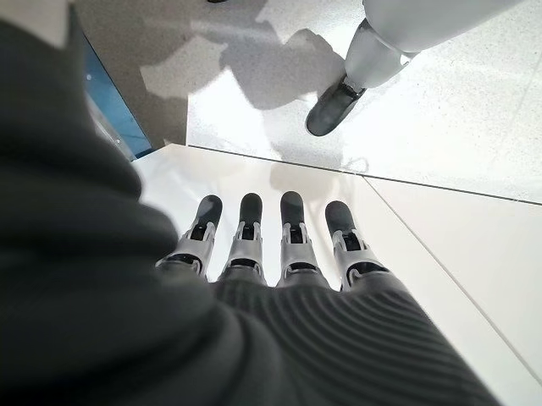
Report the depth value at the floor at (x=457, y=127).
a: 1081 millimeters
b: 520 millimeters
b
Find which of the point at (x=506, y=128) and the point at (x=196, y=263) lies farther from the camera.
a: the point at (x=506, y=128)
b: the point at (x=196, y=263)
a
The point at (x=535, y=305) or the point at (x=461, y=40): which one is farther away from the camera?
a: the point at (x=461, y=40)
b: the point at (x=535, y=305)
a
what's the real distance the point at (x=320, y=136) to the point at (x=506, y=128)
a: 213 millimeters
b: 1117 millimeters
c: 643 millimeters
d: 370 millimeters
d
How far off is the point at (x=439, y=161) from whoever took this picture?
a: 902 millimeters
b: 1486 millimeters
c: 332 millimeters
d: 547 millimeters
d
